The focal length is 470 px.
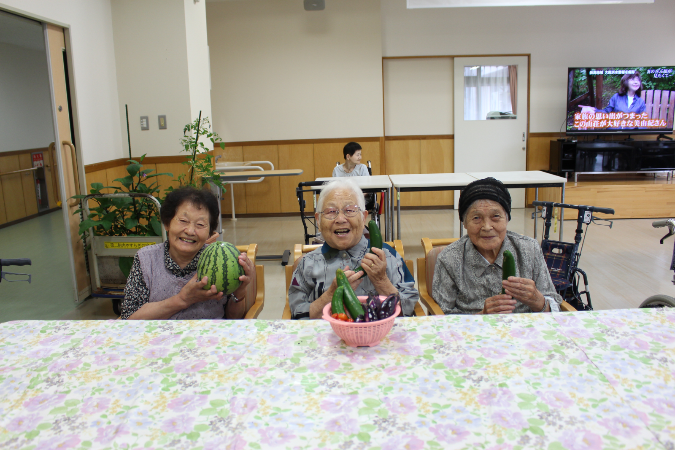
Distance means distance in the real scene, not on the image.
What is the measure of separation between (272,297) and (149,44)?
2520mm

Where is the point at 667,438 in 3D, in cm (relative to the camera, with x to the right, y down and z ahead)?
(58, 37, 81)

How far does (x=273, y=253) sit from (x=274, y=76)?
2.92 meters

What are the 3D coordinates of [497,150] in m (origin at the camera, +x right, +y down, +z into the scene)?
(2.32, -1.09, 6.78)

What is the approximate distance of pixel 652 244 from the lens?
477cm

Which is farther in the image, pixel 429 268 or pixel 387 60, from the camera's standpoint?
pixel 387 60

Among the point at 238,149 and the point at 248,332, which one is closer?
the point at 248,332

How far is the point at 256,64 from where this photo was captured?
6.54 meters

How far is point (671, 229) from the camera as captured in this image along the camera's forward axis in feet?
7.60

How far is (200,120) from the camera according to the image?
166 inches

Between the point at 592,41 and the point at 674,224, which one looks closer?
the point at 674,224

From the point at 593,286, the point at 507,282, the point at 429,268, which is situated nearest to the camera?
the point at 507,282

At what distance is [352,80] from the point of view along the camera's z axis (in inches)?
257

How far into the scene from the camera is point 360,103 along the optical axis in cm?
657

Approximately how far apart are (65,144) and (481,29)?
18.0ft

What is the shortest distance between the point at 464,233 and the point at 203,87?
126 inches

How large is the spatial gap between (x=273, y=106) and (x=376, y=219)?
8.64 ft

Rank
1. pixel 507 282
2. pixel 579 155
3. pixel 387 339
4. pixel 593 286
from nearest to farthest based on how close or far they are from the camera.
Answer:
pixel 387 339
pixel 507 282
pixel 593 286
pixel 579 155

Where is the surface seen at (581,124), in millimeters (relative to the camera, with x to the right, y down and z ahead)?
(3328, -1375, 6355)

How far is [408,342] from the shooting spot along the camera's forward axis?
1.19m

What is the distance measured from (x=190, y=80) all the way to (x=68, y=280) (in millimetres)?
2005

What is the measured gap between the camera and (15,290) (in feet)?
11.8

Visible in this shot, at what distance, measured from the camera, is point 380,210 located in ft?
16.3
